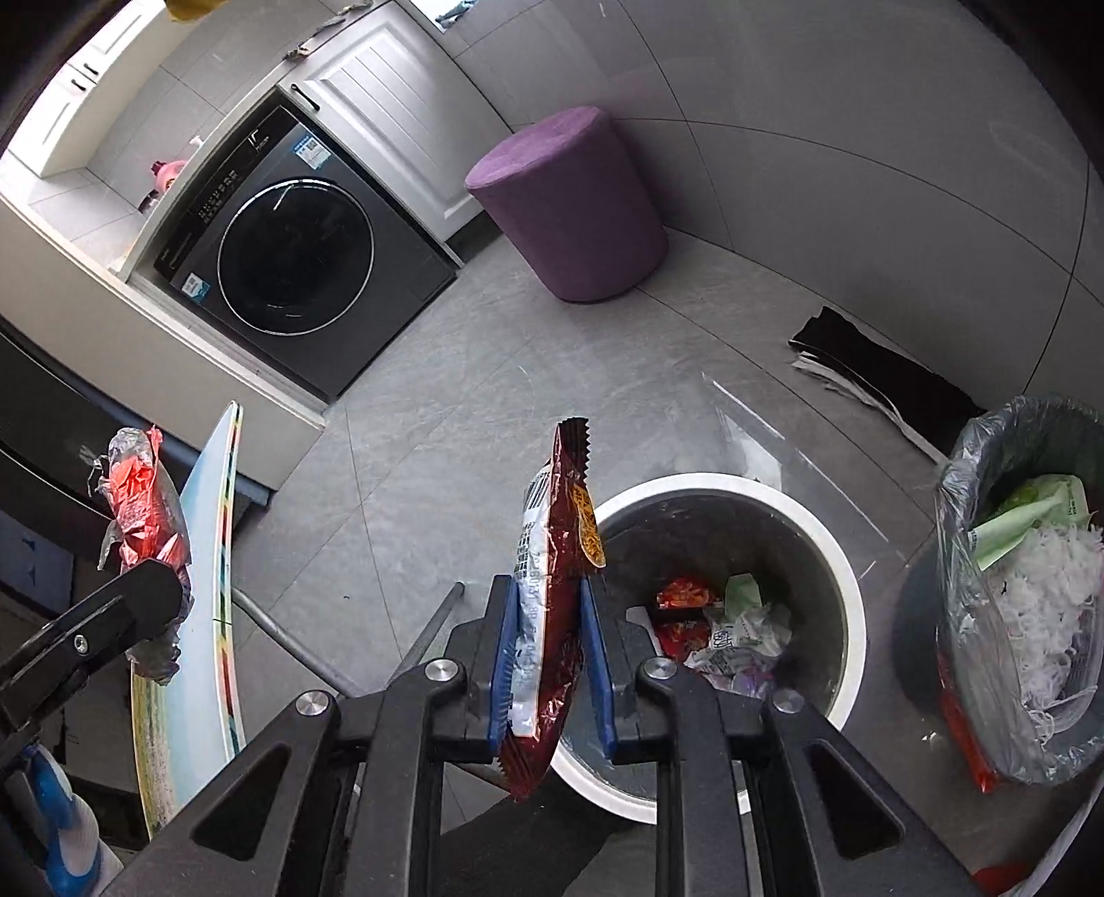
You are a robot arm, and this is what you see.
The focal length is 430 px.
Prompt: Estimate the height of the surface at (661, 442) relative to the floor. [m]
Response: 0.000 m

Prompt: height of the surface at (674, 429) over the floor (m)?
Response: 0.000 m

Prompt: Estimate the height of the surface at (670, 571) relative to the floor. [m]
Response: 0.167 m

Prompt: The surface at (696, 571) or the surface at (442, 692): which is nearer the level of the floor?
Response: the surface at (696, 571)

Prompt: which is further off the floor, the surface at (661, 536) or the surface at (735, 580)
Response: the surface at (661, 536)

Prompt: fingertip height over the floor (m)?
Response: 0.433 m

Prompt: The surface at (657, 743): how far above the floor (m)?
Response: 0.467 m

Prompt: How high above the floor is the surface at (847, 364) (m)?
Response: 0.015 m

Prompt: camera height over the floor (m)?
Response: 0.547 m

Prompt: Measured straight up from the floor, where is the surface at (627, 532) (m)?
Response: 0.245 m

